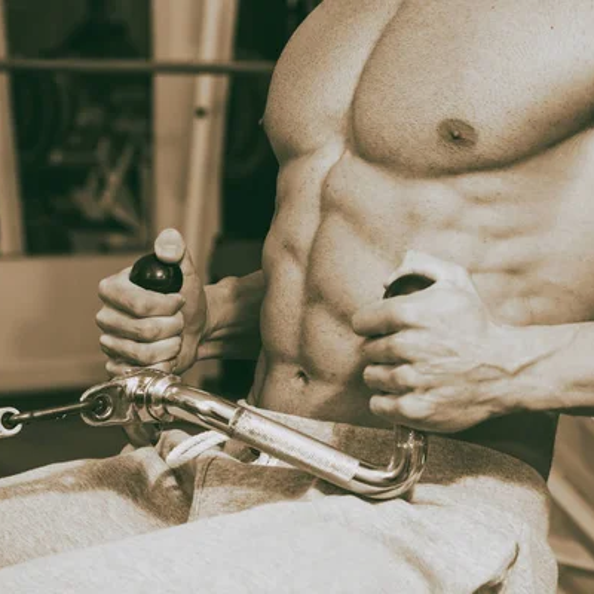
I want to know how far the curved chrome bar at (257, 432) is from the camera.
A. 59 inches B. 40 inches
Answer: B
